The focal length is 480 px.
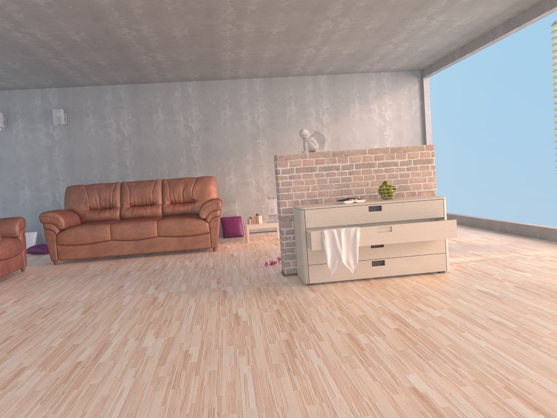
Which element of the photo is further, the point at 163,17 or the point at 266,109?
the point at 266,109

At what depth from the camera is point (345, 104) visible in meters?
7.87

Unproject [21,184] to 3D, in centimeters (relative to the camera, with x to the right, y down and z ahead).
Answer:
(-394, -37, 739)

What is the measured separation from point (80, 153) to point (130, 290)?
4.17m

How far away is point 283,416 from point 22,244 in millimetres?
4698

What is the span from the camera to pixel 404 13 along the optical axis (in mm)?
5012

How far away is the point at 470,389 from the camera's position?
1.83m

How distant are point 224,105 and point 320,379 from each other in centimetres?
620

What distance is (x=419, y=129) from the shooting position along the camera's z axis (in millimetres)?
8023

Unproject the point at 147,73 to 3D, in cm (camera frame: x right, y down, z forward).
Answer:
(-185, -192, 683)

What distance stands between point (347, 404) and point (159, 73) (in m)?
6.07

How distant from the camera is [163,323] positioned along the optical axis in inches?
118

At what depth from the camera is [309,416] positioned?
171 centimetres

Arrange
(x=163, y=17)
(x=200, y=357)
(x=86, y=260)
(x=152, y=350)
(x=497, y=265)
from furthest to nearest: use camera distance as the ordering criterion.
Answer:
(x=86, y=260), (x=163, y=17), (x=497, y=265), (x=152, y=350), (x=200, y=357)

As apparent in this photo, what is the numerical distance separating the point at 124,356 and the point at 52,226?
389cm

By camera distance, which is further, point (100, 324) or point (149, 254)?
point (149, 254)

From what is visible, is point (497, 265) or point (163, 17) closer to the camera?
point (497, 265)

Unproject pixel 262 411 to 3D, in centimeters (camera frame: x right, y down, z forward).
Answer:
(-6, 74, 177)

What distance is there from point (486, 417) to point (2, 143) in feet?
25.3

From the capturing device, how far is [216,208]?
599cm

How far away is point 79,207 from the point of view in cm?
648

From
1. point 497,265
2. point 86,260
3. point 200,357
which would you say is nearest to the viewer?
point 200,357

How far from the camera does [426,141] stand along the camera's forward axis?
7.97 m
